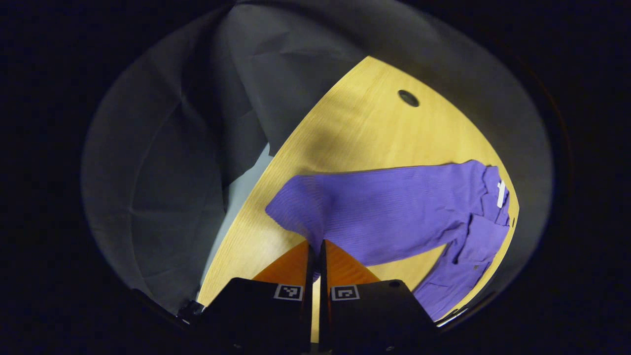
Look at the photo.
I'd like the distance from the camera to pixel (288, 119). A rough figure will do.
0.65 metres.
Which one is more distant from the lens: pixel (321, 221) or pixel (416, 166)?
Pixel (416, 166).
What's the spatial distance between pixel (299, 288) and pixel (416, 166)? A rough figure will do.
0.25 metres.
From the camera's point of view, is pixel (299, 288) or pixel (261, 223) farther away?
Pixel (261, 223).
Is it the case that pixel (231, 178) is closer to the camera than pixel (389, 198)?
No.
